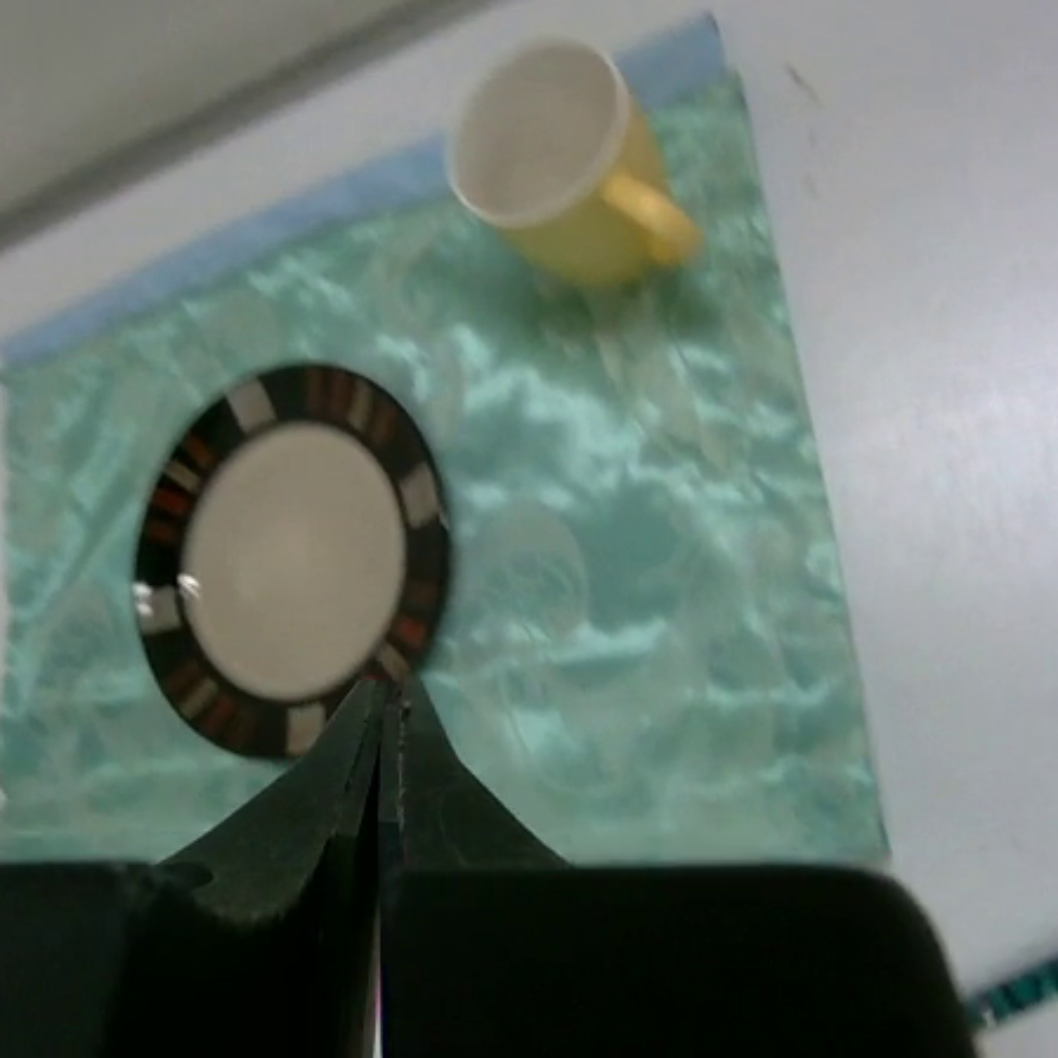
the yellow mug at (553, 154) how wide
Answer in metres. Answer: Best guess: 0.076 m.
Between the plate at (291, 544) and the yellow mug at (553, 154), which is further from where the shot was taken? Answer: The plate is farther.
